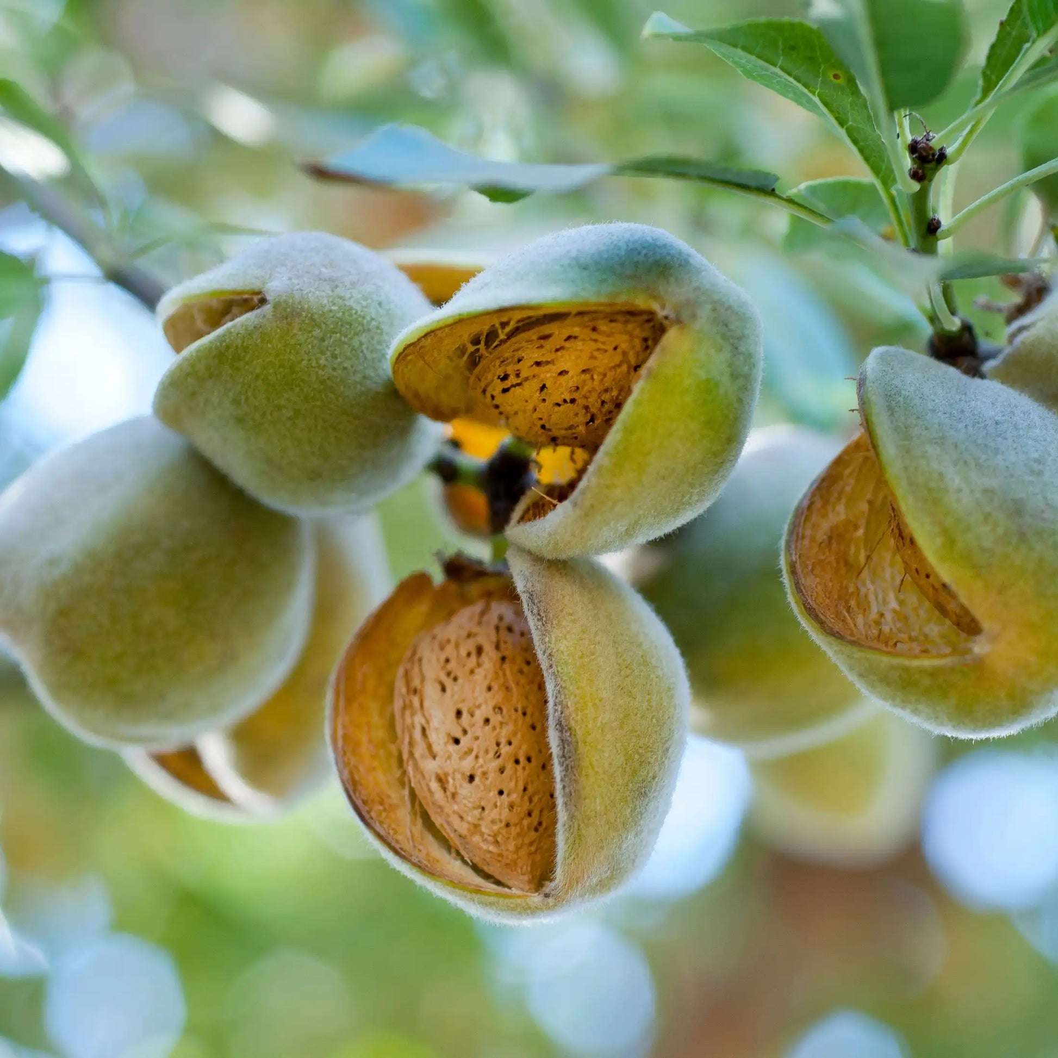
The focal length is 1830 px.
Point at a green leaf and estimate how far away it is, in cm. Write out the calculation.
Pixel: (523, 176)
Opposite edges: (307, 167), (823, 218)
Size in the image = sqrt((823 - 307)^2 + (218 - 167)^2) = 519 px
Real size: about 5.8 cm
Distance from the camera = focal length * real size / size in the image = 1830 * 5.8 / 519 = 20.5 cm
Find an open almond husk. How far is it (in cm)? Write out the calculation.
Pixel: (510, 731)
Opposite edges: (507, 919), (516, 547)
Size in the image = sqrt((516 - 507)^2 + (919 - 547)^2) = 372 px
Real size: about 4.2 cm
Distance from the camera = focal length * real size / size in the image = 1830 * 4.2 / 372 = 20.7 cm
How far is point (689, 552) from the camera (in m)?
0.251
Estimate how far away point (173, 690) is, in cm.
23.3
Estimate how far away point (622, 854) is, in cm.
19.5
